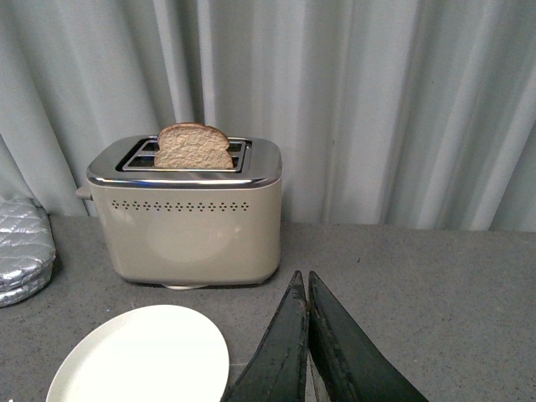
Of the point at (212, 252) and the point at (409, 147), the point at (409, 147) is higher.
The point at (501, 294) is 0 cm above the tabletop.
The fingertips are 29 cm off the tabletop.
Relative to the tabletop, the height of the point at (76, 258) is 0 cm.
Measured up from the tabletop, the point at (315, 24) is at 35 cm.
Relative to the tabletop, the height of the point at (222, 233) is 11 cm.
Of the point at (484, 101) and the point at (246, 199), the point at (484, 101) is higher.
